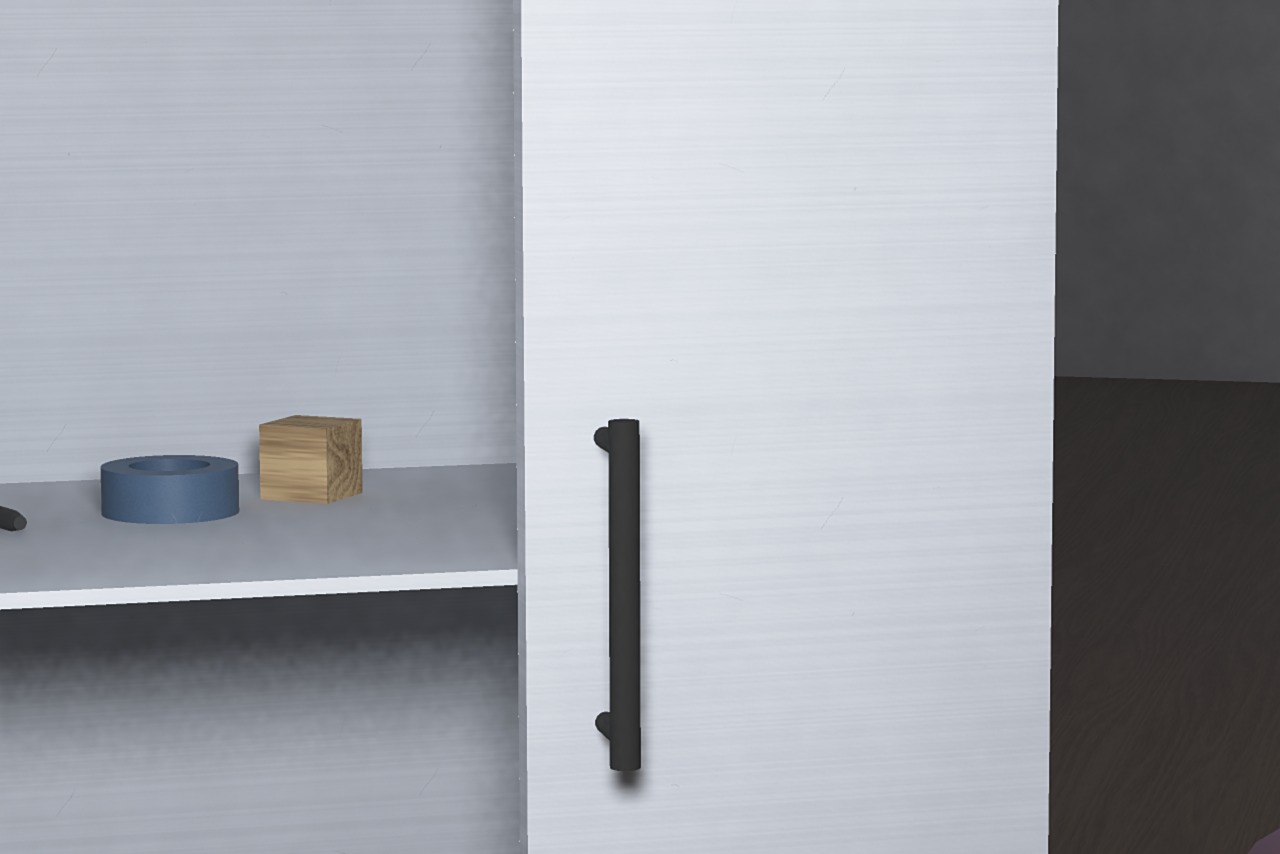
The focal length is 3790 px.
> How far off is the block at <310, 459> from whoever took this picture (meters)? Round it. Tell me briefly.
It's roughly 1.5 m from the lens.
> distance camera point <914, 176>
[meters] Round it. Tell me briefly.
1.4 m.
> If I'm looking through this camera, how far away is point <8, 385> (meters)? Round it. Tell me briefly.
Depth: 1.6 m.
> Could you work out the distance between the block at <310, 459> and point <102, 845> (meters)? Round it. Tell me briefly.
Just about 0.2 m.
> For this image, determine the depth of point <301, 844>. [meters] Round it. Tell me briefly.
1.6 m or so.
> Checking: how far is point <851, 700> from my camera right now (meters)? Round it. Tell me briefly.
I'd estimate 1.4 m.
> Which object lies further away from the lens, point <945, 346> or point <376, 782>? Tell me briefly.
It would be point <376, 782>.
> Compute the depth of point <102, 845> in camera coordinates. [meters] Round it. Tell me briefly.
Around 1.6 m.
